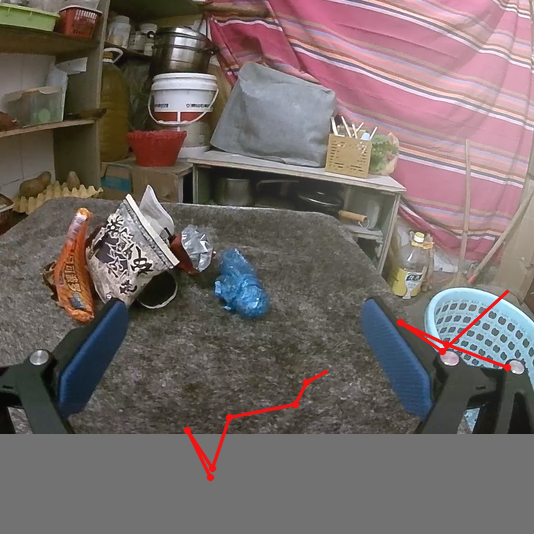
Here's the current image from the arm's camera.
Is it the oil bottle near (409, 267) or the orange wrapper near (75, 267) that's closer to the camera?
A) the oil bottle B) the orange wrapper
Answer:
B
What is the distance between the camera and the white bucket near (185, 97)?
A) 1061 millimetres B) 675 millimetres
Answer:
A
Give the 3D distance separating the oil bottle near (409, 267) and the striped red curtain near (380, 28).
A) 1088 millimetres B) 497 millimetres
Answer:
A
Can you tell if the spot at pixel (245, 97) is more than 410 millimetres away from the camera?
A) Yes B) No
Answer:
A
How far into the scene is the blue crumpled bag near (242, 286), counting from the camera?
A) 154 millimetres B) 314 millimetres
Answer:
B
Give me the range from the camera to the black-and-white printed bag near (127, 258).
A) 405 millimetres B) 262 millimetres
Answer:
B
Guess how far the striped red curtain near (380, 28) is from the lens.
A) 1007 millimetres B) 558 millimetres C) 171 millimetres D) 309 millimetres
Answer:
A
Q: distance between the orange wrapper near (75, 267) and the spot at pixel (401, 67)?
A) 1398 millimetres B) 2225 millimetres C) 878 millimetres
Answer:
A
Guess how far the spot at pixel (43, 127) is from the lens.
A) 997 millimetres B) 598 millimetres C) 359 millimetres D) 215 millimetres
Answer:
B
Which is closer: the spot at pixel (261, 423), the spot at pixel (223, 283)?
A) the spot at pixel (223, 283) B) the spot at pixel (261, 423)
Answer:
B
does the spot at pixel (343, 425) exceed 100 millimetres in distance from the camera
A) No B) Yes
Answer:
B
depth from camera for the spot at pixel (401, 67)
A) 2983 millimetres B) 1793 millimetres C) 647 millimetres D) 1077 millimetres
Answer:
D
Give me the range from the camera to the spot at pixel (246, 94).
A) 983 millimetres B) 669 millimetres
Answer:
A
